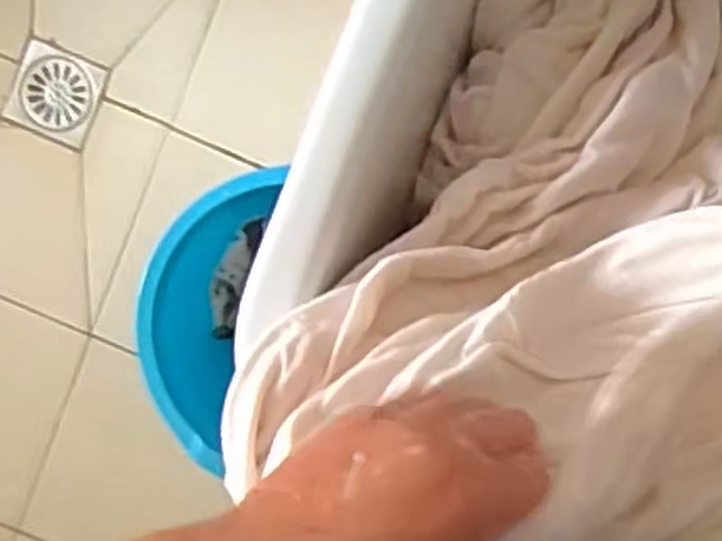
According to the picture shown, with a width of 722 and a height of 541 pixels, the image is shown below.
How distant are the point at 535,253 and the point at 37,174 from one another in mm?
1027

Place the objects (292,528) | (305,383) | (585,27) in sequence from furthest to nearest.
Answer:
(585,27) → (305,383) → (292,528)

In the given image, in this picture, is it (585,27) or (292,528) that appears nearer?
(292,528)

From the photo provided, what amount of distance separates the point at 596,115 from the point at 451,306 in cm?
12.6

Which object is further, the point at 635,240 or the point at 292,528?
the point at 635,240

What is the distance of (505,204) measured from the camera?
18.36 inches

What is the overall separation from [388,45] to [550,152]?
0.100 meters

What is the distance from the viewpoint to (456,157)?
1.730 feet

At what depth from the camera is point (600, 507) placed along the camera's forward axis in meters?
0.330

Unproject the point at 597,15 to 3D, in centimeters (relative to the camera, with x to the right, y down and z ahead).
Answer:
(12.8, -13.5, 48.1)

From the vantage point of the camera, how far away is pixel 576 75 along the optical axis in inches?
18.65

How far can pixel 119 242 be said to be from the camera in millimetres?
1303

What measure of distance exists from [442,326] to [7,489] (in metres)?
1.330

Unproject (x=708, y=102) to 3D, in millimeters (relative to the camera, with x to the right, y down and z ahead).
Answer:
(192, -93, 482)

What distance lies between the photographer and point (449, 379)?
379mm

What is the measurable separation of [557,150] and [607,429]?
179mm

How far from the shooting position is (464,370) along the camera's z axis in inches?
15.19

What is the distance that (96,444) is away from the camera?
1347 mm

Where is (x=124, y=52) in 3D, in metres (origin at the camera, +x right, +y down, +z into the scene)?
(-0.295, -0.277, 1.295)

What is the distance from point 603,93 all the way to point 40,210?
3.398 ft

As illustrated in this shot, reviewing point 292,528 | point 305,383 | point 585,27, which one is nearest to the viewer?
point 292,528

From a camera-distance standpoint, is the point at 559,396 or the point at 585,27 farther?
the point at 585,27

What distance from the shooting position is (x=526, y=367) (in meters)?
0.396
